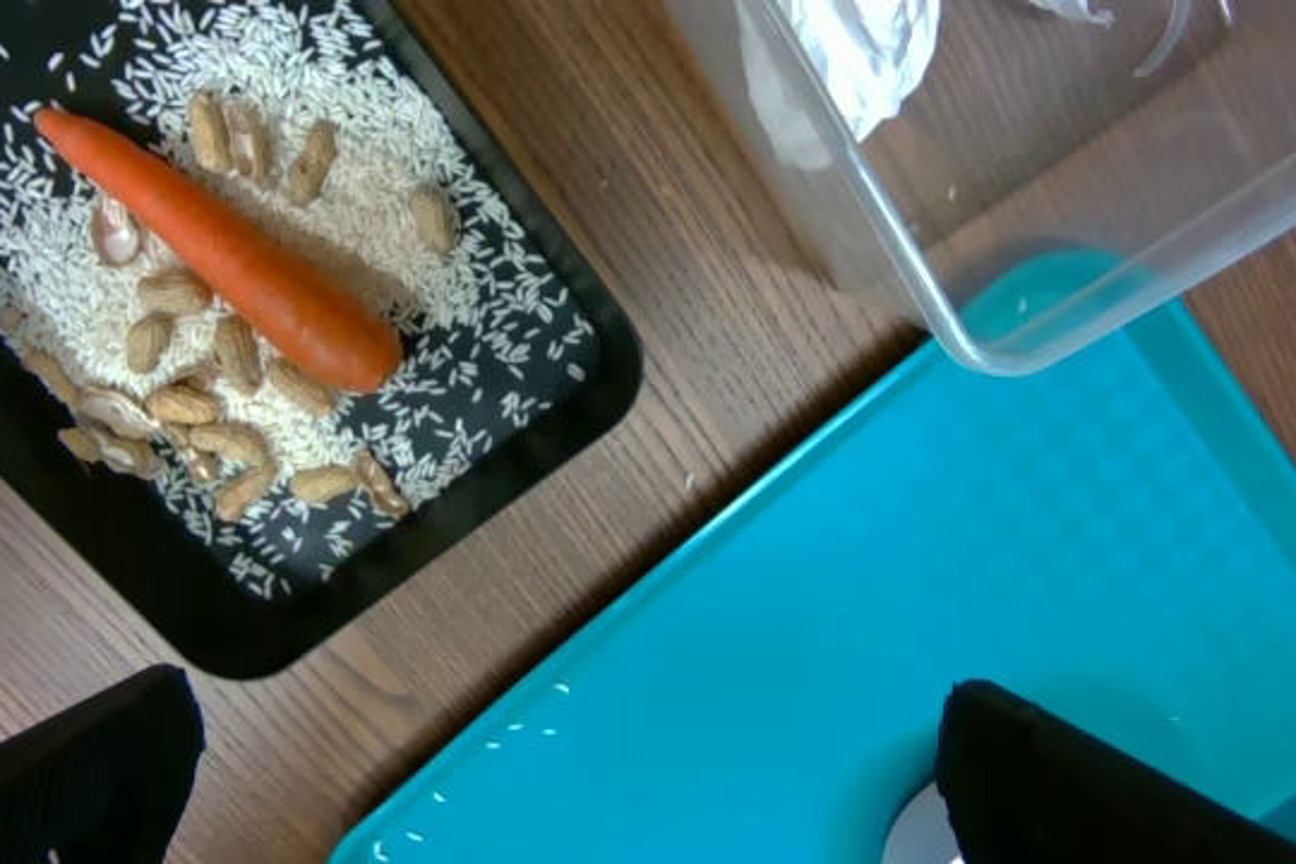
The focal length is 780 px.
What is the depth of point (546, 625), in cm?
31.1
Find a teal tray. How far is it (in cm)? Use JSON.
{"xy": [1045, 531], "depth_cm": 30.9}
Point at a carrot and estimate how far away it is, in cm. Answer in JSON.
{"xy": [315, 322], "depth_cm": 24.7}
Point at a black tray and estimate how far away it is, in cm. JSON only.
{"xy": [236, 634], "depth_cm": 28.4}
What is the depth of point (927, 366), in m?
0.287
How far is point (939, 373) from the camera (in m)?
0.291
